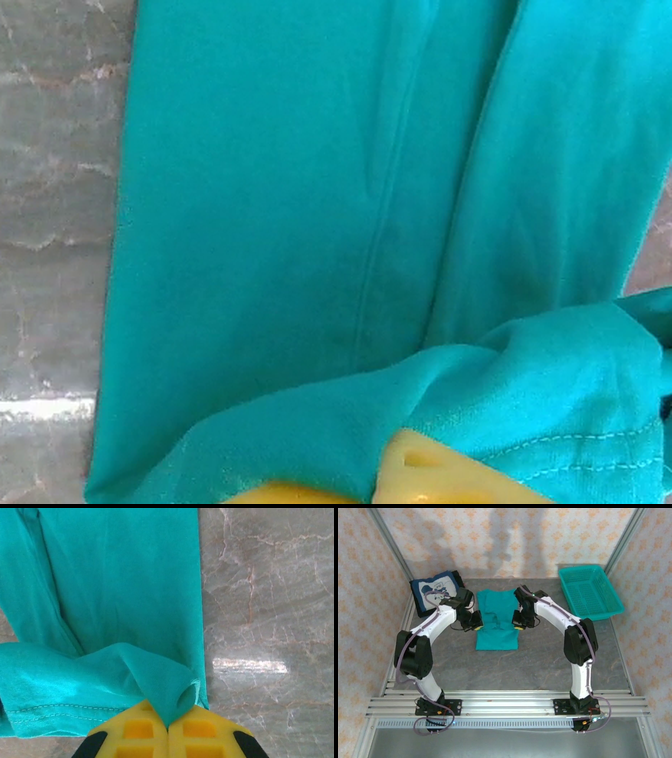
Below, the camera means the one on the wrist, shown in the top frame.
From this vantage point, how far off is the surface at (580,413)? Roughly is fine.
12 centimeters.
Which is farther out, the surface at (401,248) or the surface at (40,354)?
The surface at (401,248).
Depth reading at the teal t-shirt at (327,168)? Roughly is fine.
18 centimeters.
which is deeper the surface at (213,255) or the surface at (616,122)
The surface at (616,122).
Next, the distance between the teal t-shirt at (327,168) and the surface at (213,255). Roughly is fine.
5 centimeters.
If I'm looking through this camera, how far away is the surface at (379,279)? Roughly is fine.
20 centimeters.
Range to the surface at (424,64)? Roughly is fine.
18 centimeters.
